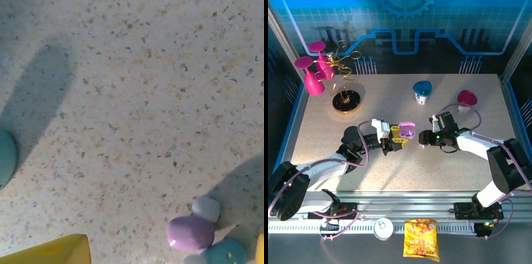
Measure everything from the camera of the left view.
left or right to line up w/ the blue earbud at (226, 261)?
right
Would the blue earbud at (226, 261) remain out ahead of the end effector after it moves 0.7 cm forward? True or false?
true
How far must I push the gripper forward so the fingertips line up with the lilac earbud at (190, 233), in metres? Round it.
0.03
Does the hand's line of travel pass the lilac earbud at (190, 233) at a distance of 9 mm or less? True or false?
false
